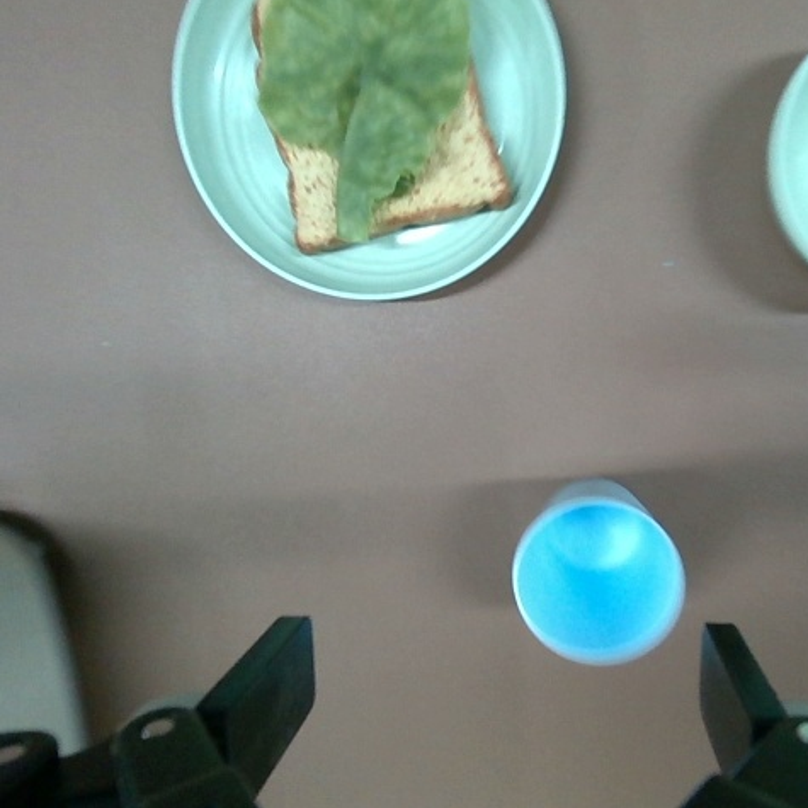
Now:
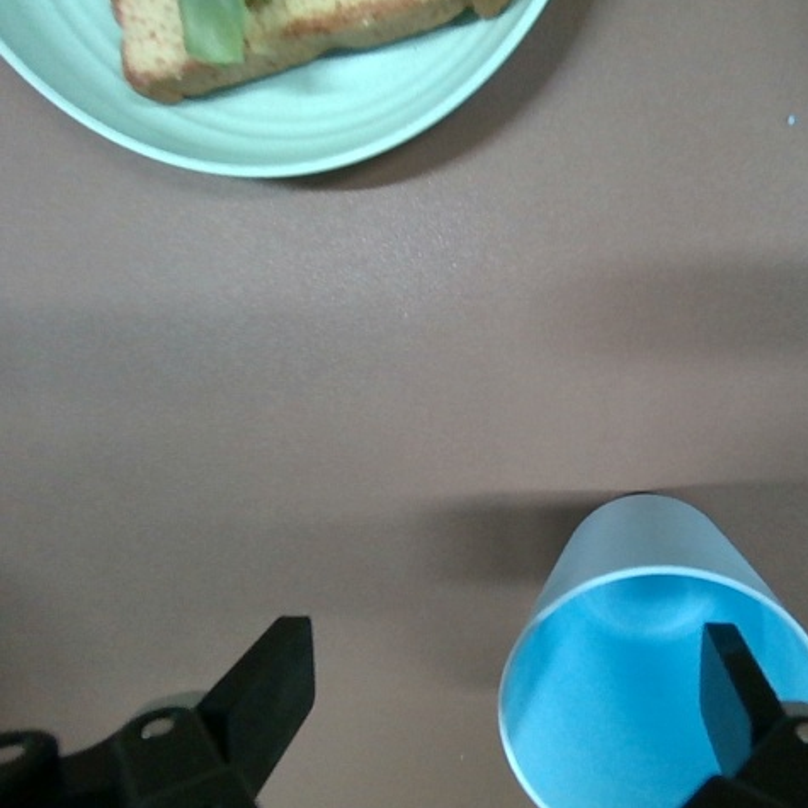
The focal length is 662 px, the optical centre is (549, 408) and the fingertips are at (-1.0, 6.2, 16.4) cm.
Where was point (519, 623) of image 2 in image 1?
[515, 560]
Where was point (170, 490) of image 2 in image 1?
[294, 482]
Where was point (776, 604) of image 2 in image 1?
[663, 533]
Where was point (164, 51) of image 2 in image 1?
[319, 232]
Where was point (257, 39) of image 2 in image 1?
[372, 226]
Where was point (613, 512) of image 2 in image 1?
[570, 486]
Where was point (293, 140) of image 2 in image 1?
[385, 275]
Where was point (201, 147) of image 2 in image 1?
[332, 280]
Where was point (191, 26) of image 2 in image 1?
[341, 224]
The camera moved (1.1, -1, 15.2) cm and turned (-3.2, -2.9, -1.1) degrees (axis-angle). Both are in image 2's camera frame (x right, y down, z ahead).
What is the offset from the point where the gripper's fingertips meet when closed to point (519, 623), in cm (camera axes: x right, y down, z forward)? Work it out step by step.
Same point in image 1: (515, 560)
Lens distortion: small
Corrected for the turn = (515, 560) rotated by (3.2, 2.9, 1.1) degrees = (546, 521)
Parallax in y = 521 - 623 = -102 px
Pixels from centre = 521 - 408 = 113 px
Depth = (focal length * move down - pixels from centre * move ahead) / parallax = (662 * (-1) - 113 * 15.2) / (-102) = (-662 - 1717.6) / (-102) = -2379.6 / (-102) = 23.3 cm
Right of the camera = (x - centre x) * depth / focal length = (519 - 549) * 23.3 / 662 = -1.1 cm
Down from the camera = (y - centre y) * depth / focal length = (623 - 408) * 23.3 / 662 = 7.6 cm
From the fingertips = (right, down, depth) - fingertips = (-1.1, 7.6, 23.3) - (-1.0, 6.2, 16.4) = (-0.1, 1.4, 6.9) cm
Would closing now pinch that exact spot? no
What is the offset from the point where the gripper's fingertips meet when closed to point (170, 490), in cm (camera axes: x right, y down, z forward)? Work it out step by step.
Same point in image 1: (294, 482)
Lens distortion: small
Corrected for the turn = (294, 482) rotated by (3.2, 2.9, 1.1) degrees = (332, 439)
Parallax in x = 332 - 170 = 162 px
Pixels from centre = 332 - 549 = -217 px
Depth = (focal length * move right - pixels from centre * move ahead) / parallax = (662 * 1.1 - (-217) * 15.2) / 162 = (728.2 - (-3298.4)) / 162 = 4026.6 / 162 = 24.9 cm
Right of the camera = (x - centre x) * depth / focal length = (170 - 549) * 24.9 / 662 = -14.3 cm
Down from the camera = (y - centre y) * depth / focal length = (490 - 408) * 24.9 / 662 = 3.1 cm
From the fingertips = (right, down, depth) - fingertips = (-14.3, 3.1, 24.9) - (-1.0, 6.2, 16.4) = (-13.3, -3.1, 8.5) cm
Would closing now pinch that exact spot? no
